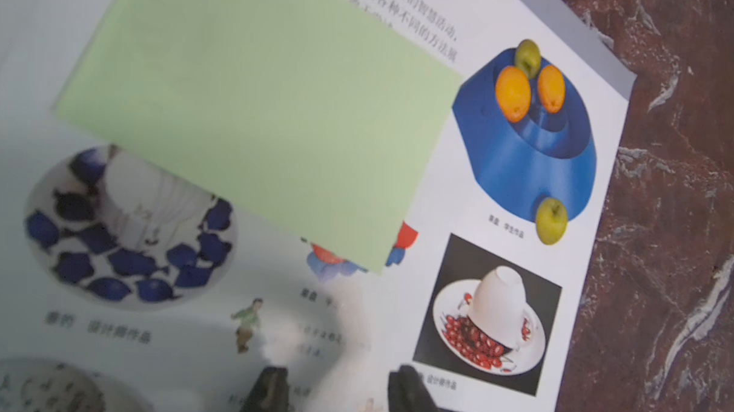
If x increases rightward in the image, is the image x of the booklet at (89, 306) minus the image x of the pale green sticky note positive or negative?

negative

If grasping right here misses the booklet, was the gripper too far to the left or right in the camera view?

right

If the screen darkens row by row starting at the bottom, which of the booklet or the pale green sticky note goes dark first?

the booklet

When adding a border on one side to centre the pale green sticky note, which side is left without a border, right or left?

right

